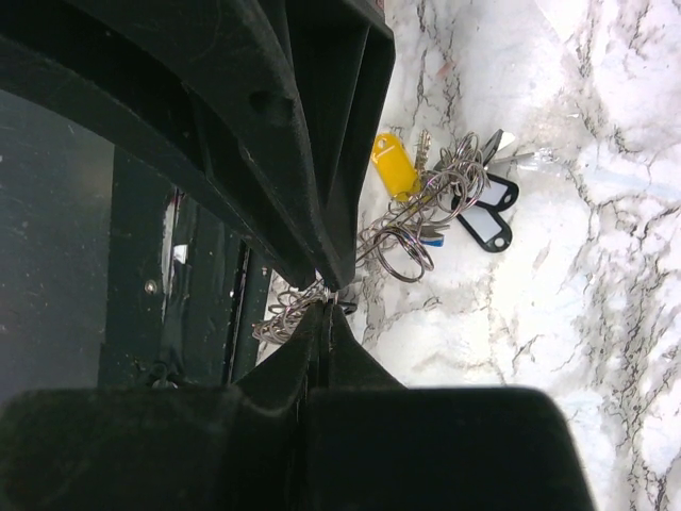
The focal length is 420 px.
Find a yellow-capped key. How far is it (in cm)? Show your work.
Pixel: (398, 175)
Endpoints: (380, 174), (409, 159)
Apparent size = √((409 - 380)² + (174 - 159)²) = 33 px
Physical size ≈ 2.2 cm
Depth = focal length · physical size / apparent size = 420 · 2.2 / 33 = 28.0 cm
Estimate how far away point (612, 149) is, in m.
0.25
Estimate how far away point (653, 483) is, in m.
0.28
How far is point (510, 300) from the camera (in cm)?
28.2
